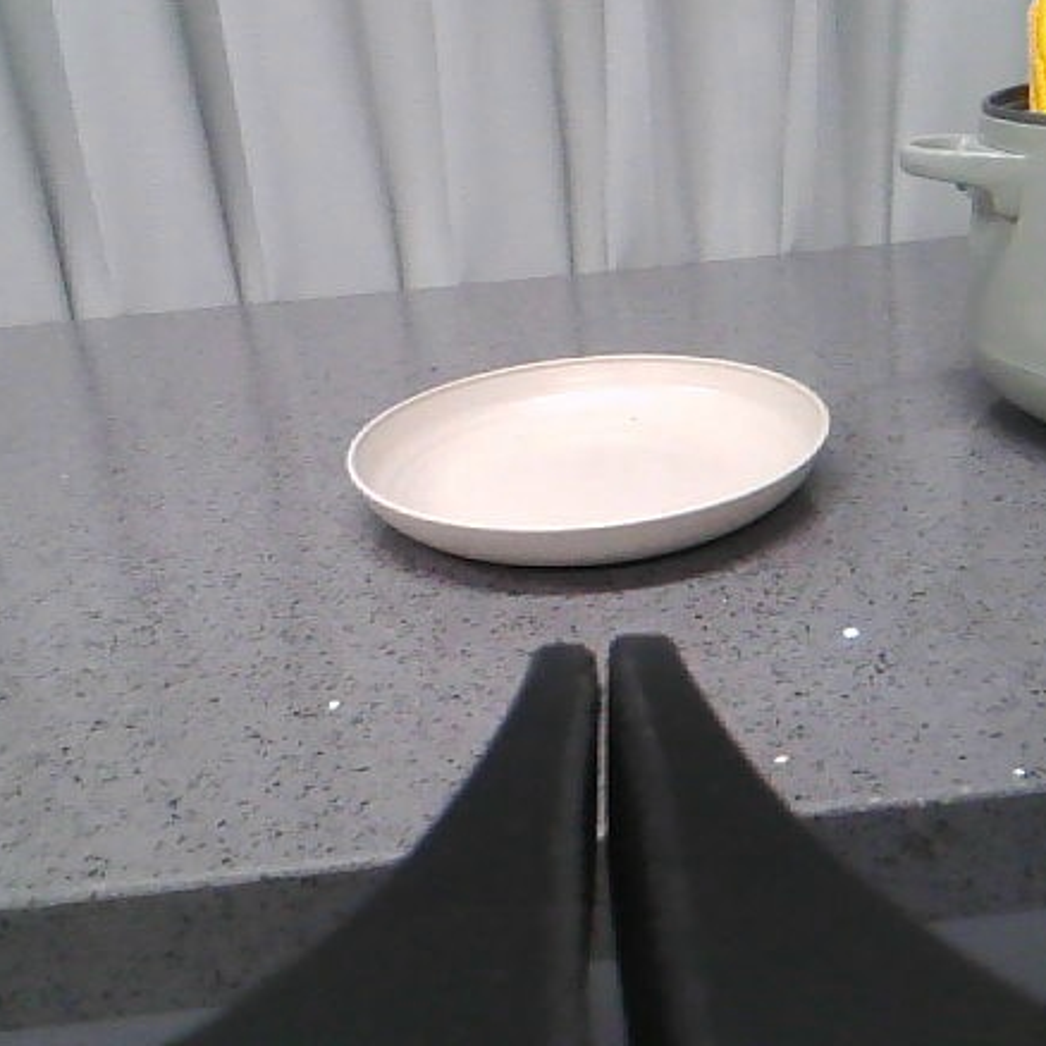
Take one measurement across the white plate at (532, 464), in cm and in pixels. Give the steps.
True size ≈ 18.5 cm
Endpoints: (353, 477), (822, 444)
Size in the image = √((822 − 353)² + (477 − 444)²) = 470 px
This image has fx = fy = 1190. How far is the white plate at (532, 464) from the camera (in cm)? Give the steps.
Depth = focal length × true size / size in the image = 1190 × 18.5 / 470 = 46.8 cm
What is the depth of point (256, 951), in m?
0.299
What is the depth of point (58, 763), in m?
0.346
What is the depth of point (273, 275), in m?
0.889
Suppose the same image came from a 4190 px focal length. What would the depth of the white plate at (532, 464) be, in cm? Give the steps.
Depth = focal length × true size / size in the image = 4190 × 18.5 / 470 = 164.9 cm
